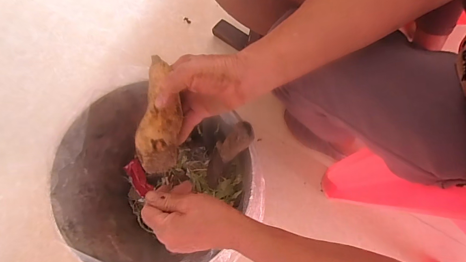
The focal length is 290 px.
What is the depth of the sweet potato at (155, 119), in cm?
33.6
